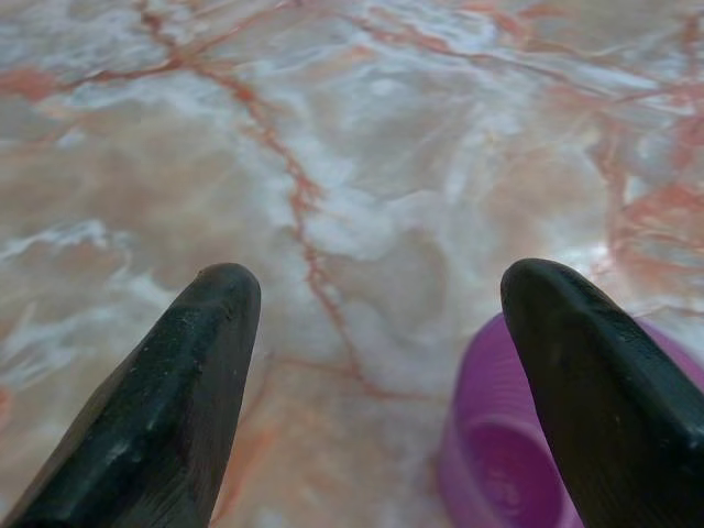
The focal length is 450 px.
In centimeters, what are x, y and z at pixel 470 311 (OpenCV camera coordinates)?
(6.0, 2.3, 22.9)

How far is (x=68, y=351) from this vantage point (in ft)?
0.699

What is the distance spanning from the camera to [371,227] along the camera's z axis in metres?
0.265

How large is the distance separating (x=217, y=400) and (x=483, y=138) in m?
0.295

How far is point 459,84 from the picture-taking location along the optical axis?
1.191 feet

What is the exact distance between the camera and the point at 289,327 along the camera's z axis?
223 mm

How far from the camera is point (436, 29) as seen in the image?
0.424m

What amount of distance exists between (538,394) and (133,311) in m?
0.204

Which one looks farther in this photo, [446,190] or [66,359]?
[446,190]

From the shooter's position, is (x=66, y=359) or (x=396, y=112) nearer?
(x=66, y=359)

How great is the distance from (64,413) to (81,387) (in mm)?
12

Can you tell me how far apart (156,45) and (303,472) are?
38.8cm

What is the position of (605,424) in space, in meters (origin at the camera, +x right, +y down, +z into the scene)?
(0.037, 0.023, 0.066)

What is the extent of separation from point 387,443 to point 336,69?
305 mm

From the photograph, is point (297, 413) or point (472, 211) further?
point (472, 211)

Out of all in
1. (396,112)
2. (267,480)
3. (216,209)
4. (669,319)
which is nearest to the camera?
(267,480)

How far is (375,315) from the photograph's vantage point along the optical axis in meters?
0.229

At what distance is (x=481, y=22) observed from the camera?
0.435m

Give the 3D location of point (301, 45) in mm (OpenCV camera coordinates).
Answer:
(-47, -200, 401)

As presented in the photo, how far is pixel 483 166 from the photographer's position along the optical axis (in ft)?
0.984

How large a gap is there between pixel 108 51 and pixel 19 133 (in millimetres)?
123

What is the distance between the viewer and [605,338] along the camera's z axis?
69 mm

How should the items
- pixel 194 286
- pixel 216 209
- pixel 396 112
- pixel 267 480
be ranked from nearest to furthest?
pixel 194 286, pixel 267 480, pixel 216 209, pixel 396 112
